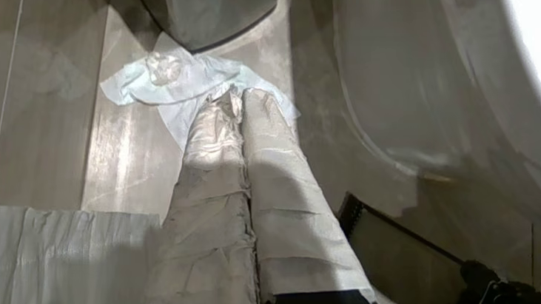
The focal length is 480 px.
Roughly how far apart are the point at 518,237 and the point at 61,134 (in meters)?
0.619

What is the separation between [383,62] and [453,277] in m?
0.305

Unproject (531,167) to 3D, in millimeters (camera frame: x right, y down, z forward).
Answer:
(151, 9, 311)

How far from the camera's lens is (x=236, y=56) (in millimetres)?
694

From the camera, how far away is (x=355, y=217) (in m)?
0.691

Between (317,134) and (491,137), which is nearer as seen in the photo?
(491,137)

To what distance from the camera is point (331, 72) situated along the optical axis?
718mm

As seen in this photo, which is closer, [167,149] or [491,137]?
[491,137]

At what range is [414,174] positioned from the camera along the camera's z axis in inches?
28.07

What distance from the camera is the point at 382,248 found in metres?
0.687

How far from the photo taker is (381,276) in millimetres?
684

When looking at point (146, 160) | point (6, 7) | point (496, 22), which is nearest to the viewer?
point (496, 22)

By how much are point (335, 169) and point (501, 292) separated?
0.252 meters

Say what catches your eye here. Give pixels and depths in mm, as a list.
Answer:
- bowl [530,55]: 274 mm

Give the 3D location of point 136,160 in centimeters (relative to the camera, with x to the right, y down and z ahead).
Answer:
(-18.8, 1.3, 65.0)

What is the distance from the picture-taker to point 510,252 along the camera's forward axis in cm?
71.0

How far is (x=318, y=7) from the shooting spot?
0.731 metres

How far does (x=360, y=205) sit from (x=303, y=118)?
0.144m
